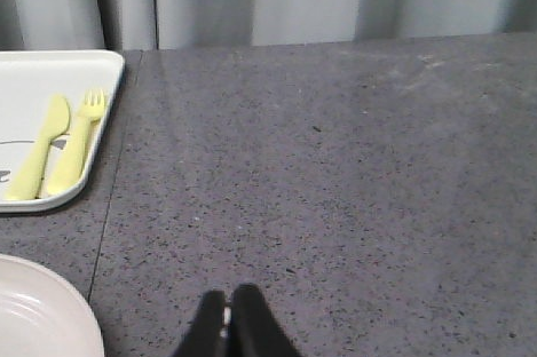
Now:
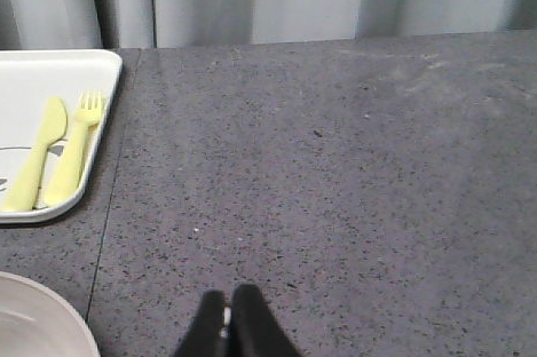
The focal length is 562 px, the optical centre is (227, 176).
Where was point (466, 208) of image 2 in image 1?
[463, 199]
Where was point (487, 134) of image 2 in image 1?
[483, 129]
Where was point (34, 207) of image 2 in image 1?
[37, 197]
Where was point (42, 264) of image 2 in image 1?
[44, 251]
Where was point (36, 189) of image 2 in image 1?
[38, 180]
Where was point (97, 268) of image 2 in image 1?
[99, 254]
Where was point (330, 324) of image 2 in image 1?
[328, 307]
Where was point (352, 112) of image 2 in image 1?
[350, 109]
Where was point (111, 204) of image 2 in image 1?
[113, 194]
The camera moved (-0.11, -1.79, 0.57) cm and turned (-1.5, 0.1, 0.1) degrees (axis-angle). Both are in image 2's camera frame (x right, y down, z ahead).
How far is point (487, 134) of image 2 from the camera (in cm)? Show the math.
In image 1: (483, 129)
Lens distortion: small
Corrected for the turn = (483, 129) rotated by (1.5, -0.1, -0.1) degrees = (482, 114)
Parallax in y = 114 − 134 = -20 px
Pixels from centre = 114 − 176 = -62 px
Depth = (focal length × move down − pixels from centre × move ahead) / parallax = (562 × (-1.79) − (-62) × 0.57) / (-20) = (-1005.98 − (-35.34)) / (-20) = -970.64 / (-20) = 48.5 cm
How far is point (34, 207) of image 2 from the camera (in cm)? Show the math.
In image 1: (37, 197)
Lens distortion: small
Corrected for the turn = (37, 197) rotated by (1.5, -0.1, -0.1) degrees = (36, 183)
Parallax in y = 183 − 207 = -24 px
Pixels from centre = 183 − 176 = 7 px
Depth = (focal length × move down − pixels from centre × move ahead) / parallax = (562 × (-1.79) − 7 × 0.57) / (-24) = (-1005.98 − 3.99) / (-24) = -1009.97 / (-24) = 42.1 cm
